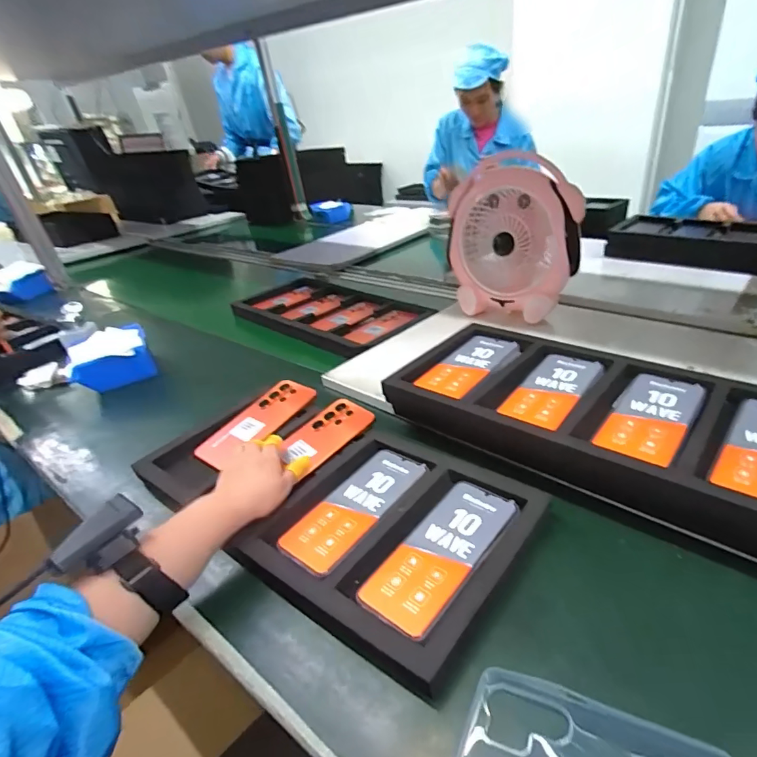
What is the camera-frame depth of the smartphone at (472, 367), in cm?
61.9
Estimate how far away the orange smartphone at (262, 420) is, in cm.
63.9
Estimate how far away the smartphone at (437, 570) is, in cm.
43.4
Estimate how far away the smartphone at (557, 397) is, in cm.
55.1
